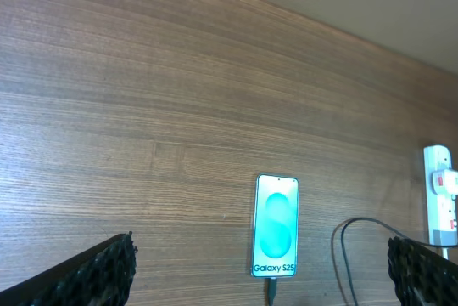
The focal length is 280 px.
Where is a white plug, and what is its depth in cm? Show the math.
Position in the image: (449, 185)
Endpoints: (450, 169), (450, 195)
Apparent span = 195 − 169 = 26 px
Actual span ≈ 4.9 cm
Depth = focal length × actual span / apparent span = 280 × 4.9 / 26 = 52.8 cm
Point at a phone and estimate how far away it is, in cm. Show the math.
Position in the image: (277, 188)
Endpoints: (273, 277), (276, 176)
Apparent span = √((276 − 273)² + (277 − 176)²) = 101 px
Actual span ≈ 14.4 cm
Depth = focal length × actual span / apparent span = 280 × 14.4 / 101 = 39.9 cm
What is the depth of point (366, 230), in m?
0.485
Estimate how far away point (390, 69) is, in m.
0.595
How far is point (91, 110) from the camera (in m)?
0.343
